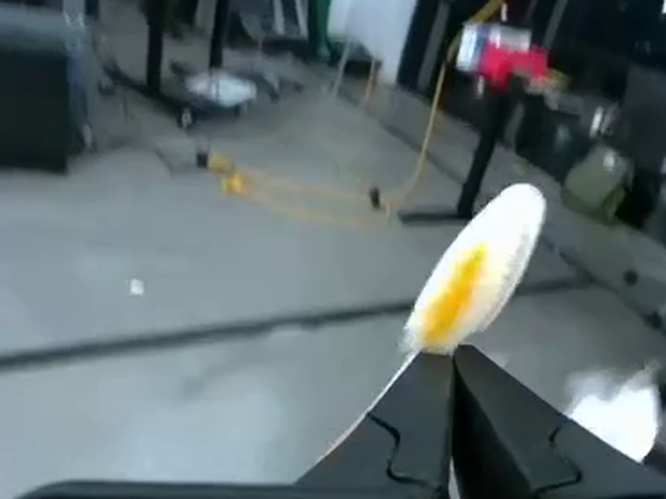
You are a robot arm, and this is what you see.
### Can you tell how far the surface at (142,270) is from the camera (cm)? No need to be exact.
It's 202 centimetres away.

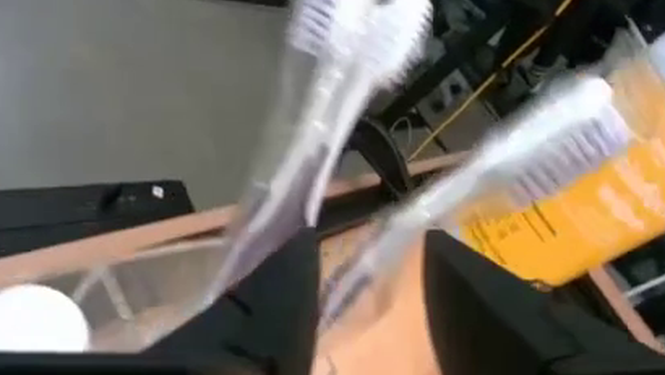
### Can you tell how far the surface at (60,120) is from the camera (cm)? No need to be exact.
It's 127 centimetres away.

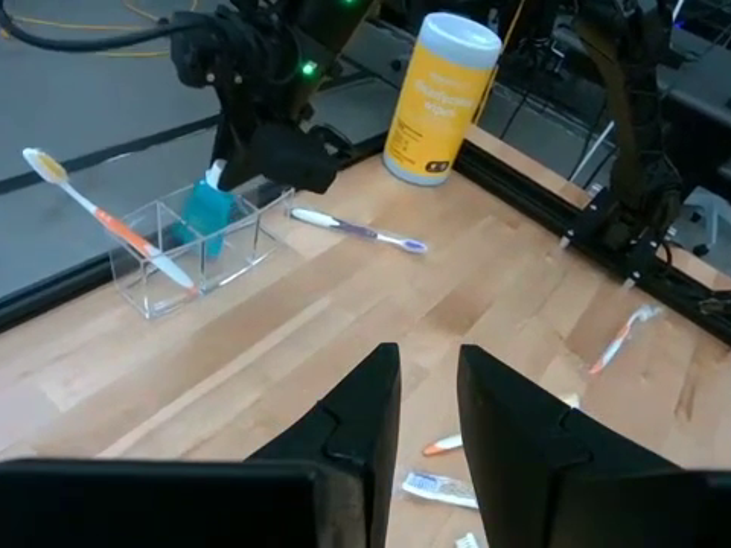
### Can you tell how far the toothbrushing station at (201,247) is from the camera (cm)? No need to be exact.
It's 48 centimetres away.

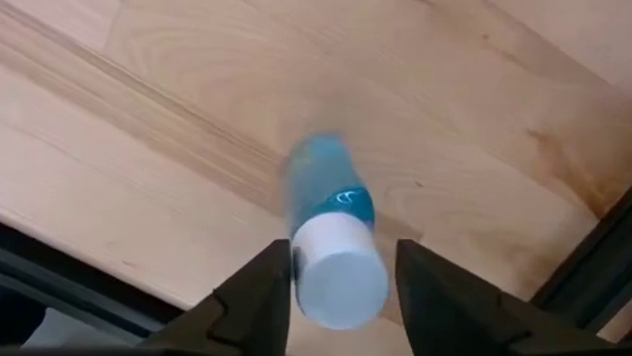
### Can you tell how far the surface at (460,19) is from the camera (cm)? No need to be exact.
It's 16 centimetres away.

